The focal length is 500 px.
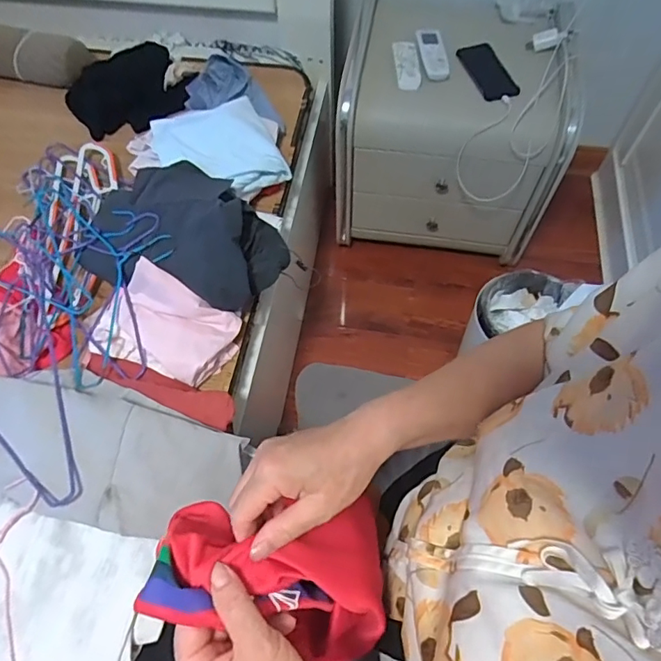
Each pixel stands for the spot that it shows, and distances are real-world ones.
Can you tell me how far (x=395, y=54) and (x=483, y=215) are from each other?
412mm

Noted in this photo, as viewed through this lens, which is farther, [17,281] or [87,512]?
[17,281]

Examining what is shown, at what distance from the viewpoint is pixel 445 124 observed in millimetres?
1040

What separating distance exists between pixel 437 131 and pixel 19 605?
1.050m

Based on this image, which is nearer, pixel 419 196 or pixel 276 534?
pixel 276 534

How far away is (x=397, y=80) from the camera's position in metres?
1.065

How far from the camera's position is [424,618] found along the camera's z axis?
0.362 m

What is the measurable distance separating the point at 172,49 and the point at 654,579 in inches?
55.52

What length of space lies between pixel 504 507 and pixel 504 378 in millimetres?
118

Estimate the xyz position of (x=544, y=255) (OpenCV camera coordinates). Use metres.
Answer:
(0.583, -0.204, 1.367)

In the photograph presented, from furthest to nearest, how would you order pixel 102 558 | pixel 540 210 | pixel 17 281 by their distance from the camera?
pixel 540 210 → pixel 17 281 → pixel 102 558

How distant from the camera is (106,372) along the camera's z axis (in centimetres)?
72.3

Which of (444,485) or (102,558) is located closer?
(444,485)

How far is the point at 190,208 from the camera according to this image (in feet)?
2.593

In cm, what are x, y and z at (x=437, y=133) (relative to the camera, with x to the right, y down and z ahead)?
(22.6, -41.6, 106.1)

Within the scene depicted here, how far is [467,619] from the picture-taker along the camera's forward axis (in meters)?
0.315

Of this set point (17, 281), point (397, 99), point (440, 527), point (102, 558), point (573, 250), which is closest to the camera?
point (440, 527)

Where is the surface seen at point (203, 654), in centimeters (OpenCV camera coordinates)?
(-8.0, 20.3, 31.5)

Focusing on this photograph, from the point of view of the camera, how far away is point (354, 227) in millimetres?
1323

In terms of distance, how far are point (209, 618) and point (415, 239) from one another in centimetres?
114.7

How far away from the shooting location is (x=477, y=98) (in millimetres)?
1029

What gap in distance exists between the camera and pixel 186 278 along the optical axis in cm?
75.4

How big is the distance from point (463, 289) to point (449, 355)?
18.4 cm
